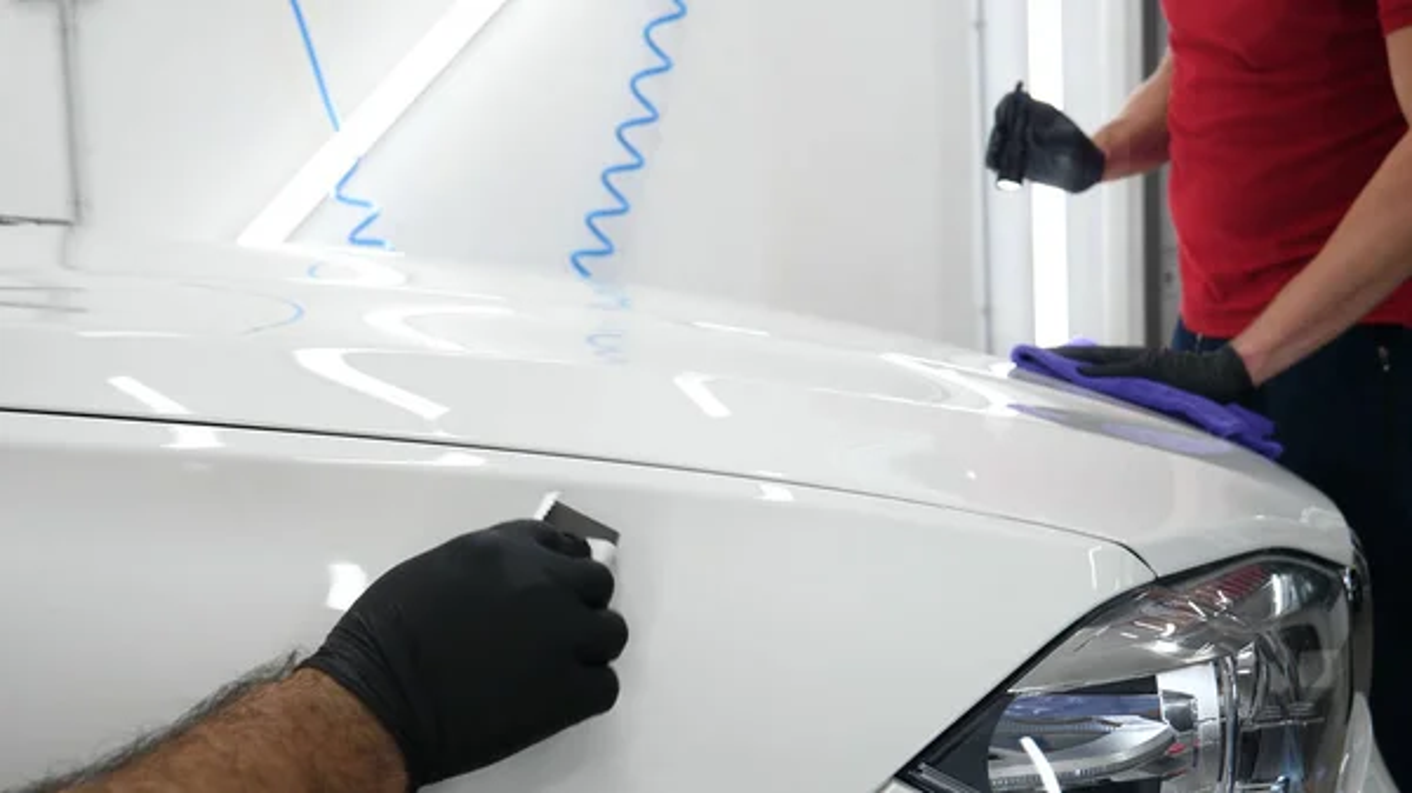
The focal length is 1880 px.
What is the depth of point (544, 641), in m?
1.174
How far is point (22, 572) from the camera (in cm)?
113.7
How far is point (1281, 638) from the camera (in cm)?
127.4
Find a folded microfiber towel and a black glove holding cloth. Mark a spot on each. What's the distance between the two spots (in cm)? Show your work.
Folded microfiber towel: pixel (1159, 401), depth: about 161.3 cm
Black glove holding cloth: pixel (1170, 368), depth: about 173.1 cm
Offset in the image plane: about 5.0 cm
Depth offset = 173.1 - 161.3 = 11.8 cm
Total distance = sqrt(offset in the image plane^2 + depth offset^2) = sqrt(5.0^2 + 11.8^2) = 12.8 cm
